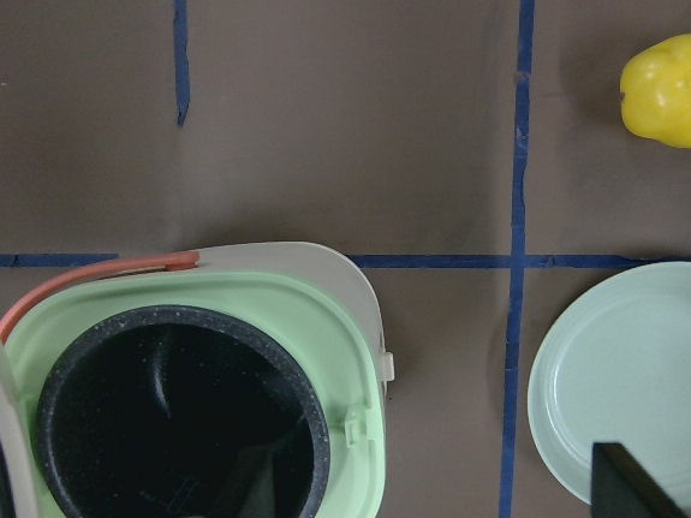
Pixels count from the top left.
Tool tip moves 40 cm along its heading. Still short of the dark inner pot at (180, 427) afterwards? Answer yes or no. no
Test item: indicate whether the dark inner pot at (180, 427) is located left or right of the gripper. left
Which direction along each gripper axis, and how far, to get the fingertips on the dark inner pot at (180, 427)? left by 15.0 cm, then down by 7.3 cm, then forward by 20.5 cm
